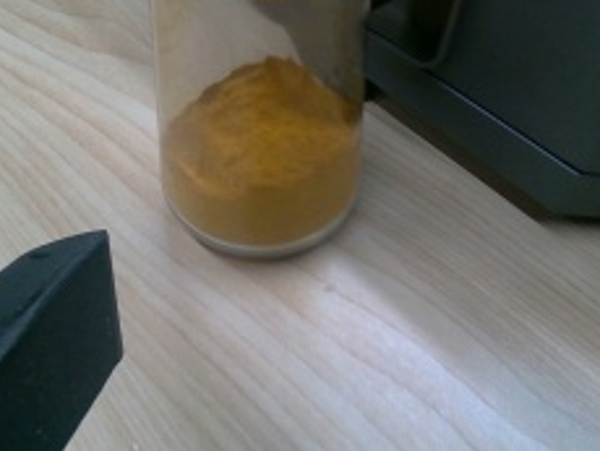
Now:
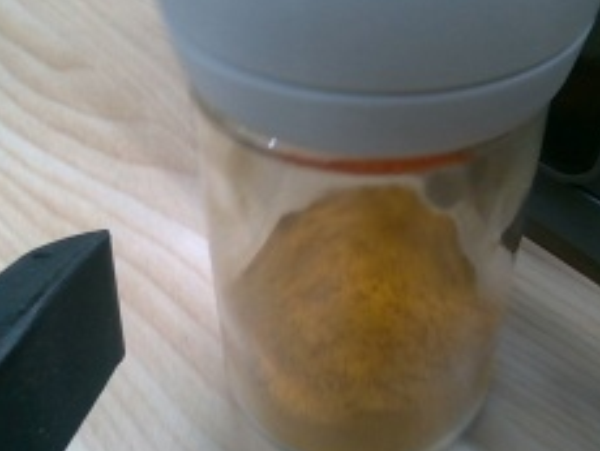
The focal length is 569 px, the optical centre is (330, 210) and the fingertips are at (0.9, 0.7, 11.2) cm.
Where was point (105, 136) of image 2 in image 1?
[68, 28]
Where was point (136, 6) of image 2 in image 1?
out of view
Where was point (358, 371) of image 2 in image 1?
[256, 170]
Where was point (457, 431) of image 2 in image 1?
[326, 230]
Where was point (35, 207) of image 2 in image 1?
[7, 77]
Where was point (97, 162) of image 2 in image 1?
[60, 47]
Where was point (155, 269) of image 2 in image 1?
[108, 128]
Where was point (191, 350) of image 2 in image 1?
[136, 183]
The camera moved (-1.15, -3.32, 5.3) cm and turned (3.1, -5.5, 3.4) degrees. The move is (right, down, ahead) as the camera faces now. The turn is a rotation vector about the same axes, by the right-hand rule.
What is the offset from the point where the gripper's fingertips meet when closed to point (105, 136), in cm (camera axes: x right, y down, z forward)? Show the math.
Match in image 1: (68, 28)
Lens distortion: small
Without the rotation = (68, 28) rotated by (-3.1, 5.5, -3.4) degrees = (126, 81)
Parallax in y = 81 − 136 = -55 px
Pixels from centre = 81 − 210 = -129 px
Depth = (focal length × move down − pixels from centre × move ahead) ÷ parallax = (569 × (-3.32) − (-129) × 5.3) ÷ (-55) = (-1889.08 − (-683.7)) ÷ (-55) = -1205.38 ÷ (-55) = 21.9 cm
Right of the camera = (x − centre x) × depth ÷ focal length = (105 − 330) × 21.9 ÷ 569 = -8.7 cm
Down from the camera = (y − centre y) × depth ÷ focal length = (136 − 210) × 21.9 ÷ 569 = -2.8 cm
From the fingertips = (right, down, depth) − fingertips = (-8.7, -2.8, 21.9) − (0.9, 0.7, 11.2) = (-9.6, -3.5, 10.7) cm
Between the fingers? no
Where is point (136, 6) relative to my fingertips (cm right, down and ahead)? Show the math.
Match in image 1: out of view, so can't triangulate
Depth ≈ 27.6 cm
Right of the camera = (x − centre x) × depth ÷ focal length = (136 − 330) × 27.6 ÷ 569 = -9.4 cm
Down from the camera = (y − centre y) × depth ÷ focal length = (6 − 210) × 27.6 ÷ 569 = -9.9 cm
From the fingertips = (right, down, depth) − fingertips = (-9.4, -9.9, 27.6) − (0.9, 0.7, 11.2) = (-10.3, -10.6, 16.4) cm
Between the fingers? no
